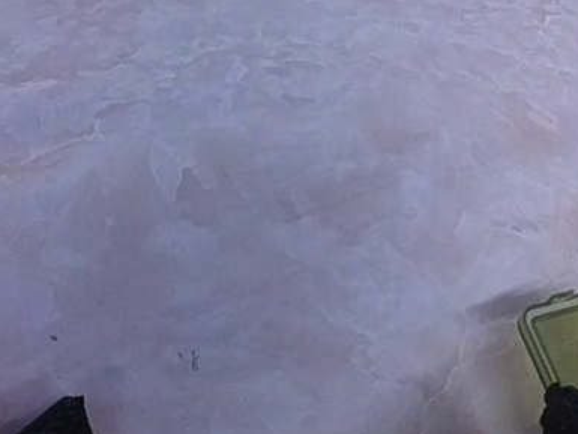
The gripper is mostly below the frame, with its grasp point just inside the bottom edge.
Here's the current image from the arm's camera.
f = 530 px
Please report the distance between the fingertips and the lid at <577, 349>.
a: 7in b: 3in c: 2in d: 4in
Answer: b
